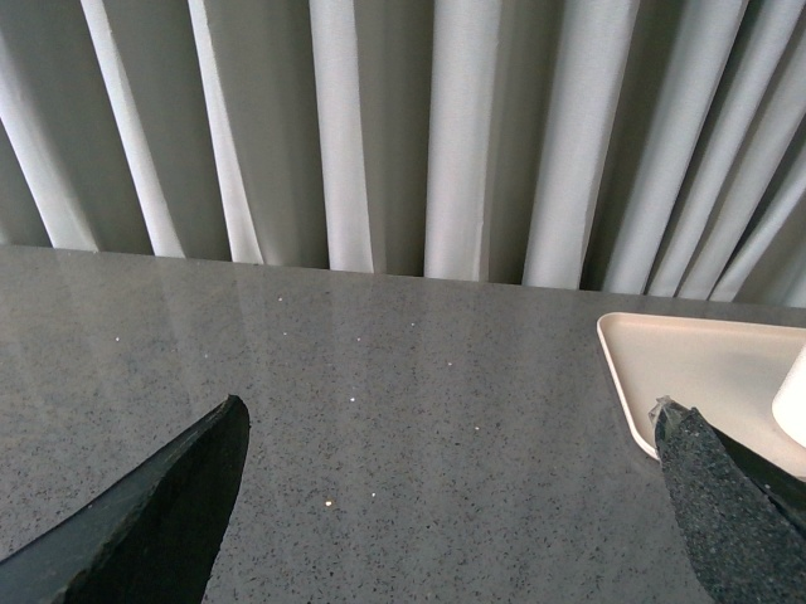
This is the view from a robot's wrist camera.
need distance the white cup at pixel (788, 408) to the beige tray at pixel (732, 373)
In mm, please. Best guess: 109 mm.
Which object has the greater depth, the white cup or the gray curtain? It's the gray curtain.
